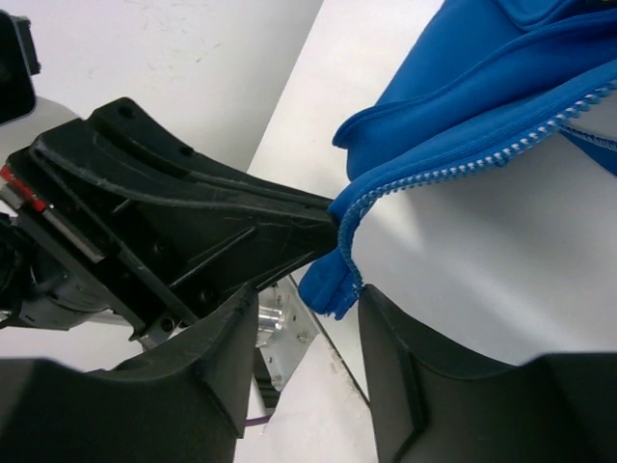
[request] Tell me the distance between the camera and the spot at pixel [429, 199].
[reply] ~30.0 centimeters
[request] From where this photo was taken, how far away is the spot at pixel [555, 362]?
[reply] ~3.4 centimeters
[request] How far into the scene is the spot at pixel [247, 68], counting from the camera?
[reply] ~65.5 centimeters
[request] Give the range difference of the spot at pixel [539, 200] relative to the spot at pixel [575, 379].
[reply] ~19.6 centimeters
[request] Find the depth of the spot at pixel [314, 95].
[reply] ~51.0 centimeters
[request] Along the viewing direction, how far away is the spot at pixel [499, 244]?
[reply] ~24.2 centimeters
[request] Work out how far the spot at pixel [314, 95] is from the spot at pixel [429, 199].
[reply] ~27.9 centimeters
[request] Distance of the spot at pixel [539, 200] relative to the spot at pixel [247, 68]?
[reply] ~56.2 centimeters
